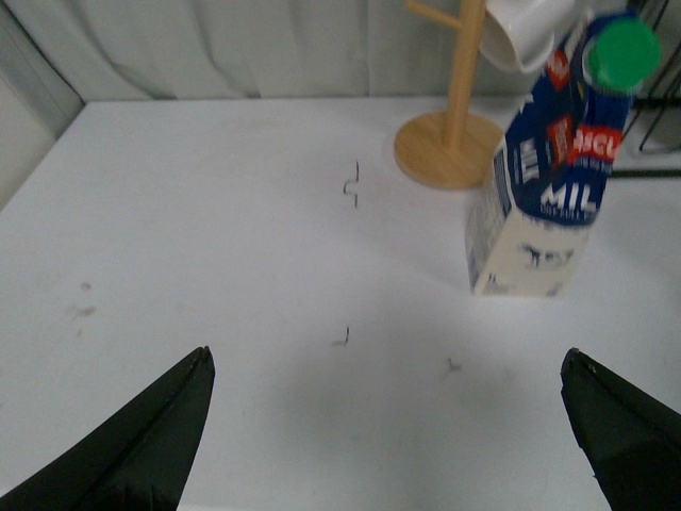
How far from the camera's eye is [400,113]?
527 millimetres

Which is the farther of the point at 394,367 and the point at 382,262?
the point at 382,262

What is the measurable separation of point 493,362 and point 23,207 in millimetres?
520

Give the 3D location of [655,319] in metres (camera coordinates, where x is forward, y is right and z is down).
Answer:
(0.334, 0.250, 0.046)

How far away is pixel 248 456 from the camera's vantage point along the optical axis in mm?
292

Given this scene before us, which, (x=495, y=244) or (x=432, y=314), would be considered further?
(x=432, y=314)

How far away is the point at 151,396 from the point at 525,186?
253mm

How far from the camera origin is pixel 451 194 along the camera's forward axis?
43.7 centimetres

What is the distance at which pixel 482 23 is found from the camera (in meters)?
0.355

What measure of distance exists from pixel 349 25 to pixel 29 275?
0.416m

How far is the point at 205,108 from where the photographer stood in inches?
22.33

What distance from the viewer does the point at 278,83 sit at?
0.534 m

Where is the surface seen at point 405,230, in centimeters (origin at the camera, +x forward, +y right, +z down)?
(41.1, 6.3, -3.1)

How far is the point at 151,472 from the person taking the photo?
7.4 centimetres

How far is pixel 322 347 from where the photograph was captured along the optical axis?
13.42 inches

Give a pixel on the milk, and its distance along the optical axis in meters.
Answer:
(543,212), 0.253 meters

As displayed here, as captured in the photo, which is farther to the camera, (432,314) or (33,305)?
(33,305)

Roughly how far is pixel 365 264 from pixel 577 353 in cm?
29.7
